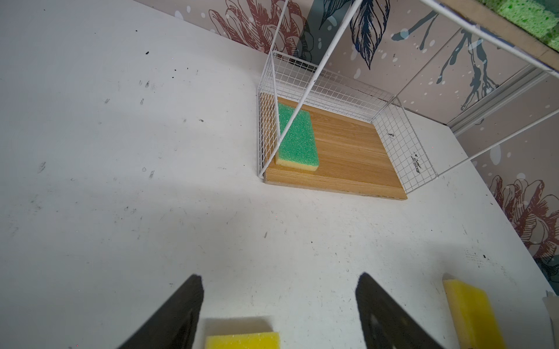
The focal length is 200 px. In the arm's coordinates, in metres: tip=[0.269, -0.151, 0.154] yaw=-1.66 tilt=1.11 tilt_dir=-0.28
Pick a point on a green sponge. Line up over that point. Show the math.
Green sponge: at (297, 155)
Going straight down, the gripper lands at: (224, 302)
Gap right in the picture ≈ 0.077 m
Gap up in the picture ≈ 0.178 m
Picture right, in the arm's axes = (cos(yaw), sin(yaw)) = (cos(-1.66), sin(-1.66)) = (-0.089, -0.996)
Picture up, in the arm's axes = (-sin(yaw), cos(yaw)) = (0.996, -0.089)
Move = gap right * picture right + gap up * picture up = 0.077 * (-0.089, -0.996) + 0.178 * (0.996, -0.089) = (0.170, -0.093) m
Goal = tip + move = (0.269, -0.151) + (0.170, -0.093) = (0.439, -0.244) m
Distance to move = sqrt(0.170^2 + (-0.093)^2) = 0.194 m
Lined up already (within 0.02 m)? 0.194 >= 0.02, so no
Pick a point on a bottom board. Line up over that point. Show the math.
Bottom board: at (356, 169)
Going straight down, the gripper lands at: (224, 302)
Gap right in the picture ≈ 0.210 m
Gap up in the picture ≈ 0.201 m
Picture right, in the arm's axes = (cos(yaw), sin(yaw)) = (cos(-1.66), sin(-1.66)) = (-0.089, -0.996)
Picture up, in the arm's axes = (-sin(yaw), cos(yaw)) = (0.996, -0.089)
Move = gap right * picture right + gap up * picture up = 0.210 * (-0.089, -0.996) + 0.201 * (0.996, -0.089) = (0.182, -0.227) m
Goal = tip + move = (0.269, -0.151) + (0.182, -0.227) = (0.451, -0.378) m
Distance to move = sqrt(0.182^2 + (-0.227)^2) = 0.291 m
Lined up already (within 0.02 m)? 0.291 >= 0.02, so no
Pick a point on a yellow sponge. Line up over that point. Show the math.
Yellow sponge: at (474, 320)
Going straight down, the gripper lands at: (224, 302)
Gap right in the picture ≈ 0.362 m
Gap up in the picture ≈ -0.018 m
Picture right, in the arm's axes = (cos(yaw), sin(yaw)) = (cos(-1.66), sin(-1.66)) = (-0.089, -0.996)
Picture up, in the arm's axes = (-sin(yaw), cos(yaw)) = (0.996, -0.089)
Move = gap right * picture right + gap up * picture up = 0.362 * (-0.089, -0.996) + (-0.018) * (0.996, -0.089) = (-0.050, -0.359) m
Goal = tip + move = (0.269, -0.151) + (-0.050, -0.359) = (0.219, -0.510) m
Distance to move = sqrt((-0.050)^2 + (-0.359)^2) = 0.362 m
Lined up already (within 0.02 m)? 0.362 >= 0.02, so no
